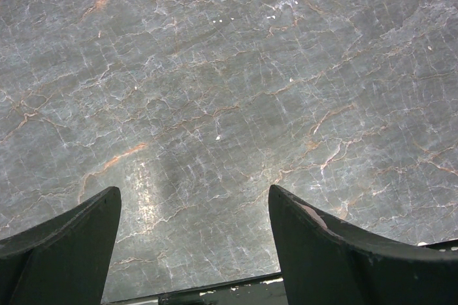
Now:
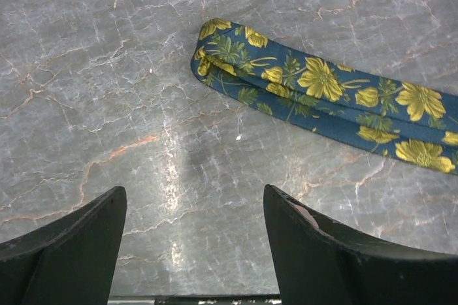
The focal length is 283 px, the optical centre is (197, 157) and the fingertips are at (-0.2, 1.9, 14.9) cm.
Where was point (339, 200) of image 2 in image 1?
[309, 182]
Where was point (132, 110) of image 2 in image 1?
[122, 123]
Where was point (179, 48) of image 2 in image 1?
[158, 66]
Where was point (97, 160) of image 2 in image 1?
[93, 172]
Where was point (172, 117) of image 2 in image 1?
[158, 126]
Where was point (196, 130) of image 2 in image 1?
[181, 135]
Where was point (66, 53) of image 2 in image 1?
[57, 78]
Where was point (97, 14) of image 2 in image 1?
[83, 44]
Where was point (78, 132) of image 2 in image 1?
[73, 148]
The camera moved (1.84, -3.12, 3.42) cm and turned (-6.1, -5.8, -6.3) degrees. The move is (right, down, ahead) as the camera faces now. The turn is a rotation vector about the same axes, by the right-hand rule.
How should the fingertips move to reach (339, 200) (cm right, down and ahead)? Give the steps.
Match in image 1: (309, 182)
Lens distortion: small
Corrected for the turn = (309, 182) rotated by (6.1, 5.8, 6.3) degrees = (341, 167)
Shift in y = 167 - 200 = -33 px
Pixels from centre = 167 - 157 = 10 px
Depth = (focal length * move down - pixels from centre * move ahead) / shift = (283 * (-3.12) - 10 * 3.42) / (-33) = (-882.96 - 34.2) / (-33) = -917.16 / (-33) = 27.8 cm
Right of the camera ≈ 14.1 cm
Down from the camera ≈ 4.2 cm
Offset = (right, down, depth) - fingertips = (14.1, 4.2, 27.8) - (-0.2, 1.9, 14.9) = (14.3, 2.3, 12.9) cm
If I closed now, would that point be between the fingertips? no
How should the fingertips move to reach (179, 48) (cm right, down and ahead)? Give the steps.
Match in image 1: (158, 66)
Lens distortion: small
Corrected for the turn = (158, 66) rotated by (6.1, 5.8, 6.3) degrees = (198, 30)
Shift in x = 198 - 179 = 19 px
Pixels from centre = 198 - 197 = 1 px
Depth = (focal length * move right - pixels from centre * move ahead) / shift = (283 * 1.84 - 1 * 3.42) / 19 = (520.72 - 3.42) / 19 = 517.3 / 19 = 27.2 cm
Right of the camera = (x - centre x) * depth / focal length = (179 - 197) * 27.2 / 283 = -1.7 cm
Down from the camera = (y - centre y) * depth / focal length = (48 - 157) * 27.2 / 283 = -10.5 cm
Offset = (right, down, depth) - fingertips = (-1.7, -10.5, 27.2) - (-0.2, 1.9, 14.9) = (-1.5, -12.4, 12.3) cm
If I closed now, would that point be between the fingertips? no
